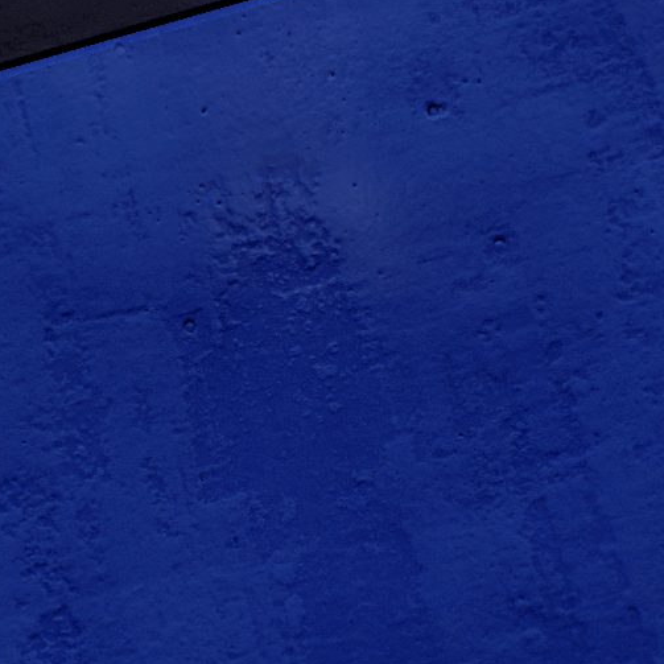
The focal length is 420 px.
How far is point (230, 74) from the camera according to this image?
135 cm

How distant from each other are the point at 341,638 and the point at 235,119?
5.68 ft

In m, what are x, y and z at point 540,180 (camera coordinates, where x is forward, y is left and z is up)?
(1.36, -0.68, 0.50)

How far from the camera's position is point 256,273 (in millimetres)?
1380

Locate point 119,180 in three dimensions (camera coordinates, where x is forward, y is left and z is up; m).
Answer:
(1.37, 0.71, 0.51)

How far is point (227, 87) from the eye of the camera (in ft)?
4.45

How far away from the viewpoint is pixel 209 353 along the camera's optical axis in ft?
4.57

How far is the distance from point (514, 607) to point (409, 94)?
5.56ft

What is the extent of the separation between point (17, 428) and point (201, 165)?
1.07 meters

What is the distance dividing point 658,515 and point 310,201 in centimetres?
150

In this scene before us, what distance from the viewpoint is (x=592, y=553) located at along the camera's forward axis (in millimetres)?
1405

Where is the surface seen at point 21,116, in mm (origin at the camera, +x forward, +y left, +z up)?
(1368, 1046, 727)

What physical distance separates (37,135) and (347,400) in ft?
4.48

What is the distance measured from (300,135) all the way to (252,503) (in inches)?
48.0

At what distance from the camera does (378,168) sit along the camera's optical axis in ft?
4.47

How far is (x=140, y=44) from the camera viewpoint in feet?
4.44

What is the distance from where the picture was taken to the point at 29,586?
143 cm

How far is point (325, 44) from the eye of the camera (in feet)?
4.42
